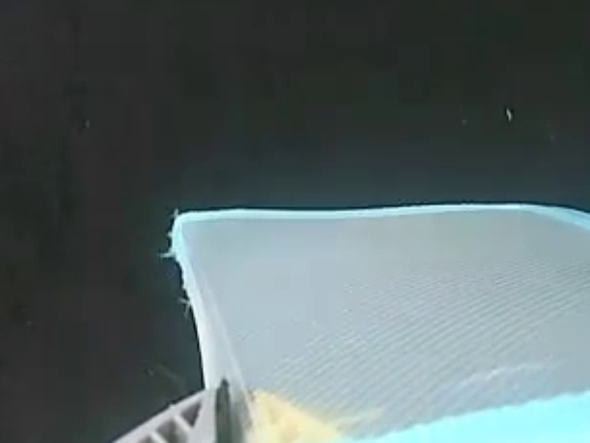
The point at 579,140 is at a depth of 0.337 meters.
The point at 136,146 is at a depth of 0.338 meters.
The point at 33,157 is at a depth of 0.337 meters.
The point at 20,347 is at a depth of 0.313 meters.
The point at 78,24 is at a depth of 0.357 meters.
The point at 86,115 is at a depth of 0.343 meters.
